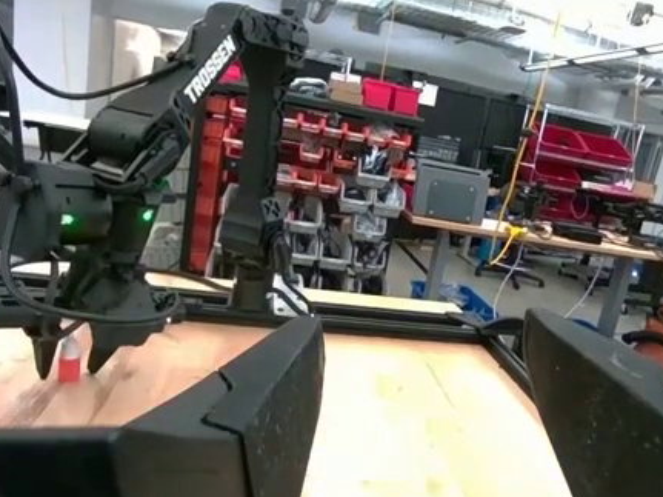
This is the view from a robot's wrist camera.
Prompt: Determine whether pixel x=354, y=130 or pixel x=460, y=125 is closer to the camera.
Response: pixel x=354, y=130

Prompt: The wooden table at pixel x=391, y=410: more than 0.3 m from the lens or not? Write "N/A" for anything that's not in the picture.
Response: yes

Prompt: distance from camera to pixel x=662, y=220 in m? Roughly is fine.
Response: ~3.4 m

